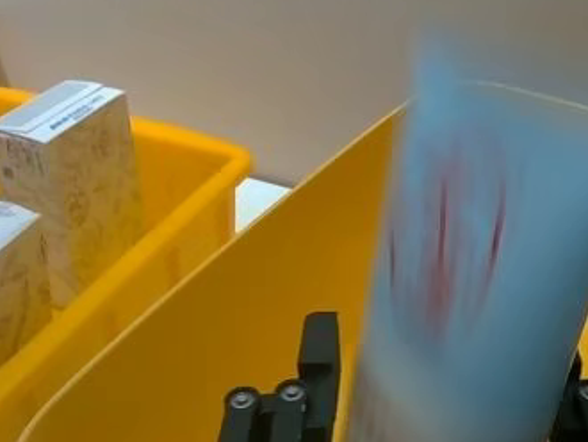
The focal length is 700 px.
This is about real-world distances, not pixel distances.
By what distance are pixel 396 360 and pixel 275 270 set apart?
131 millimetres

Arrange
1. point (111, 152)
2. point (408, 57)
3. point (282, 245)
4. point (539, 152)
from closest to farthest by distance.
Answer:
point (539, 152), point (282, 245), point (111, 152), point (408, 57)

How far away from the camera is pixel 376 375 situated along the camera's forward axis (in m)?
0.136

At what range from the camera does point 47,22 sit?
19.79 inches

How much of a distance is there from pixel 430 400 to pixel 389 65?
31.3 cm

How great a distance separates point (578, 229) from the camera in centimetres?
11.4

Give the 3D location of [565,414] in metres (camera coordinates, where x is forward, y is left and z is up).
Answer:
(0.141, -0.056, -0.041)

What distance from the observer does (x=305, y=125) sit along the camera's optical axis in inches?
18.15

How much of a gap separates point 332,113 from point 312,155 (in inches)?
1.45

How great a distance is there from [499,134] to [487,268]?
0.024 m

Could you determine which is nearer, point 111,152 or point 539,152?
point 539,152

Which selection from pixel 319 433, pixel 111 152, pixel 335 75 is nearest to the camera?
pixel 319 433

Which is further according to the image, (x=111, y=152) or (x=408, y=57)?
(x=408, y=57)

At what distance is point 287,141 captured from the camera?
474mm

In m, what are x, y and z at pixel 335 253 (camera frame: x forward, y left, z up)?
(0.298, -0.018, -0.014)

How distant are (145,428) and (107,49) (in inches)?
13.54

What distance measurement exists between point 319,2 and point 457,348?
1.063ft

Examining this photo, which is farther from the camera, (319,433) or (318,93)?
(318,93)

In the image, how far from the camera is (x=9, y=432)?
25.7cm

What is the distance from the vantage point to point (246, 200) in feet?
1.570

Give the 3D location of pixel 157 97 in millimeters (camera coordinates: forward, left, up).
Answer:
(499, 92, 86)

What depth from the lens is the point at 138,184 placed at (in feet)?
1.269

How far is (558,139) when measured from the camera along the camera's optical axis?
108mm
